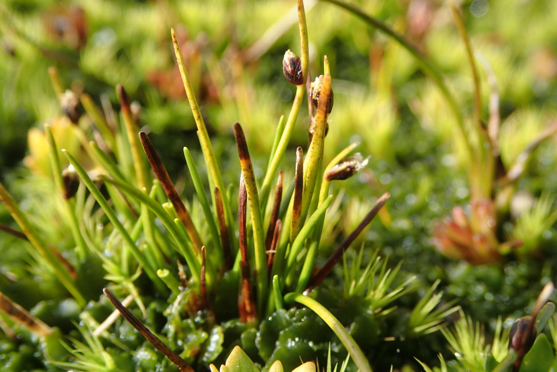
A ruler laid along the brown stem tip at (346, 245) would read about 1.3 centimetres.
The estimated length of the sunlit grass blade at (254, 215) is 1.6 centimetres.
